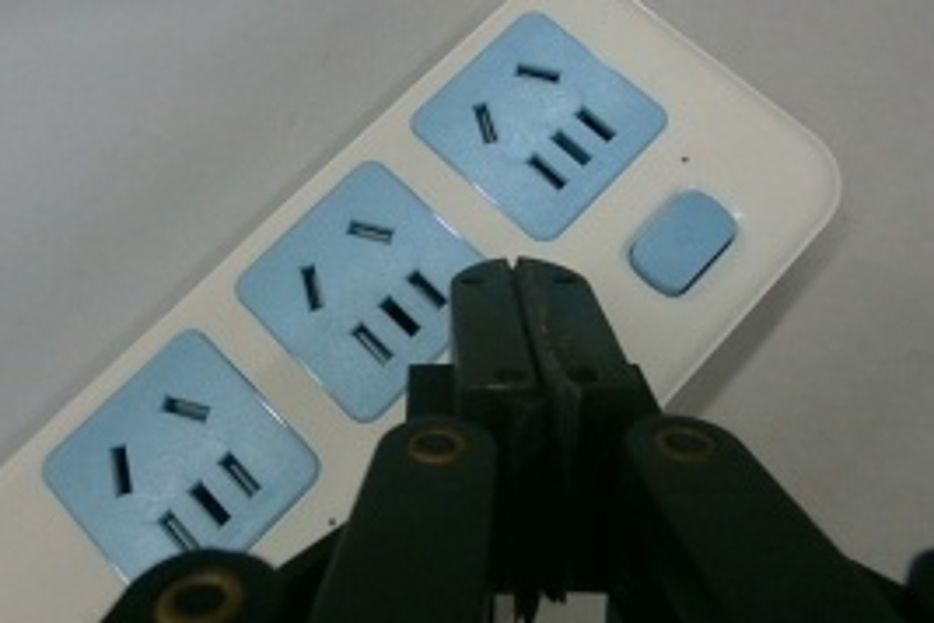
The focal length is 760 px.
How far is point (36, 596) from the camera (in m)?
0.118
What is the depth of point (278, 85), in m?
0.176
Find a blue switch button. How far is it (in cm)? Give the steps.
Location: (683, 236)
Opposite edges: (646, 277), (720, 203)
Apparent size = √((720 - 646)² + (277 - 203)²) = 105 px
Real size ≈ 1.9 cm
Depth = focal length · real size / apparent size = 760 · 1.9 / 105 = 13.8 cm
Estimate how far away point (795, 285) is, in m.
0.156
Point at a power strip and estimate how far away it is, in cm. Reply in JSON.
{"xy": [582, 152], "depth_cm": 13.5}
